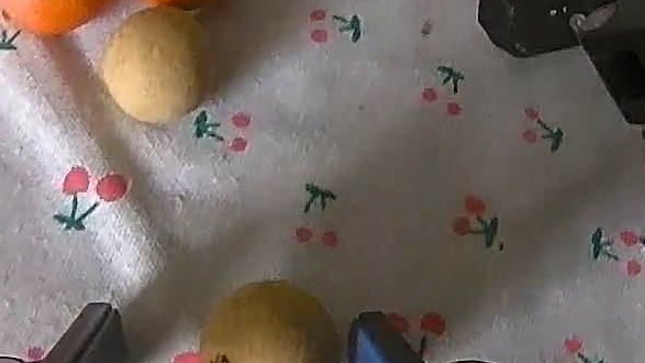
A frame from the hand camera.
In a Cartesian frame with y pointing up over the image, would subtracting the y of the tan longan located at [268, 354] from the y of the loose longan located at [155, 65] give a negative or positive number?

positive

If the tan longan located at [268, 354] and the loose longan located at [155, 65] were packed into a tray keeping their left-to-right order from the photo, which end would the loose longan located at [155, 65] go in, left or right?

left

With y measured upward from the image's bottom edge, which of the loose longan located at [155, 65] or the tan longan located at [268, 354] comes first when sorting by y descending?

the loose longan

Scanning the photo from the right edge inward, does the loose longan located at [155, 65] show up later than the tan longan located at [268, 354]?

yes

